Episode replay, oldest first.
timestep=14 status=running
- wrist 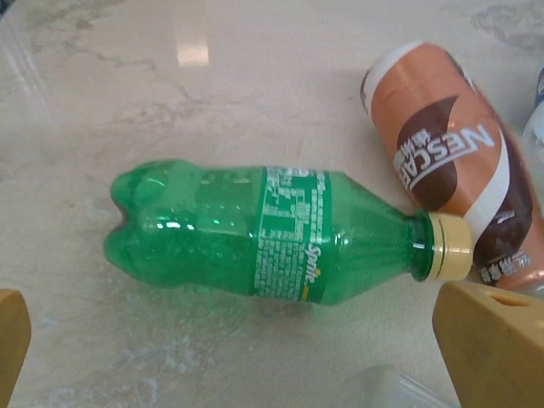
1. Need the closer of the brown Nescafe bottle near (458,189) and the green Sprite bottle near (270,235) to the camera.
green Sprite bottle
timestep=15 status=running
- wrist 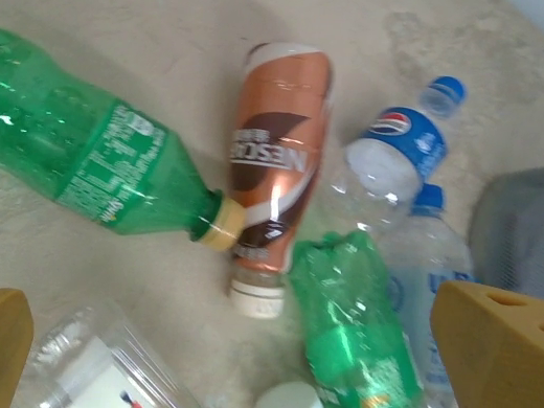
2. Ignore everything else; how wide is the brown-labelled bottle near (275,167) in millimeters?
50
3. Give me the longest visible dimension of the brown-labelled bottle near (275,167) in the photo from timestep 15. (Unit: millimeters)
159
